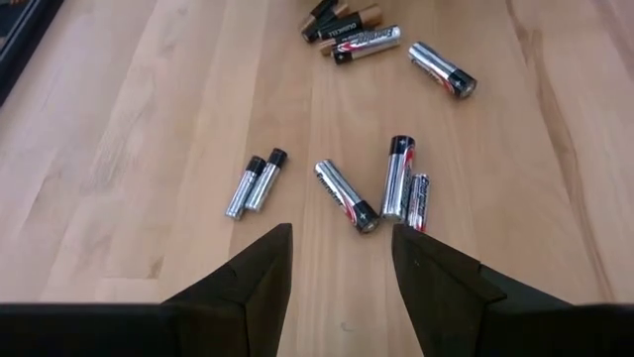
Question: Please work out how wide the silver-and-black battery located at x=403, y=144 is.
Answer: 1.3 cm

Question: Please tell me the depth of the silvery battery located at x=360, y=212 as seen from the camera.
Answer: 17.3 cm

